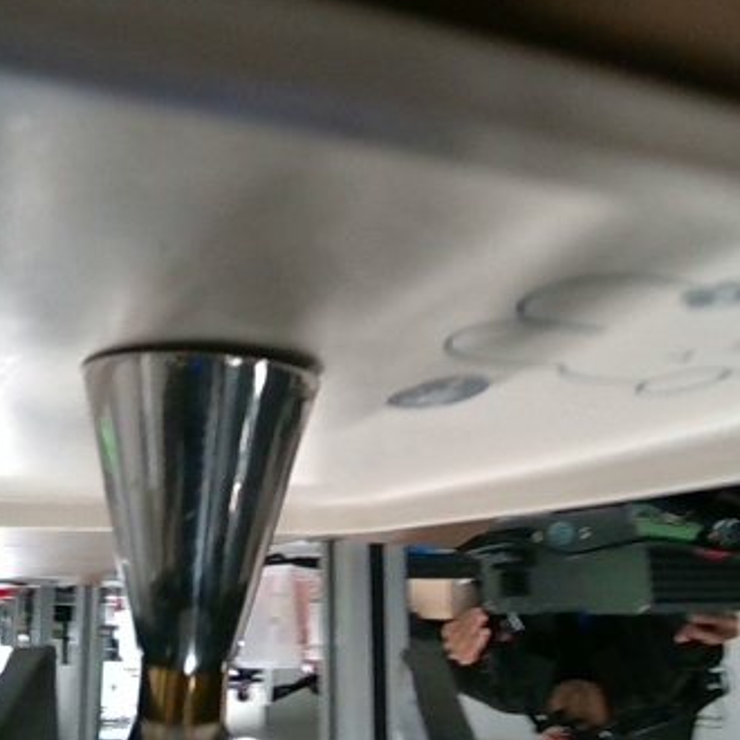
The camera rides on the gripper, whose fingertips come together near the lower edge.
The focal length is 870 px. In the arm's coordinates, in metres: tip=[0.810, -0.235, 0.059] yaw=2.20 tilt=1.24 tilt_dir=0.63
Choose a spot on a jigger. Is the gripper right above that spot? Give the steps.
Jigger: at (200, 427)
Spot straight below the gripper: (223, 412)
Gap right in the picture ≈ -0.001 m
Gap up in the picture ≈ 0.036 m
Picture right, in the arm's axes = (cos(yaw), sin(yaw)) = (cos(2.20), sin(2.20)) = (-0.589, 0.808)
Picture up, in the arm's axes = (-sin(yaw), cos(yaw)) = (-0.808, -0.589)
Move = gap right × picture right + gap up × picture up = -0.001 × (-0.589, 0.808) + 0.036 × (-0.808, -0.589) = (-0.028, -0.022) m
Goal = tip + move = (0.810, -0.235) + (-0.028, -0.022) = (0.782, -0.257) m
Length of the move = √((-0.028)² + (-0.022)²) = 0.036 m
Lined up (within 0.02 m)? 0.036 ≥ 0.02, so no
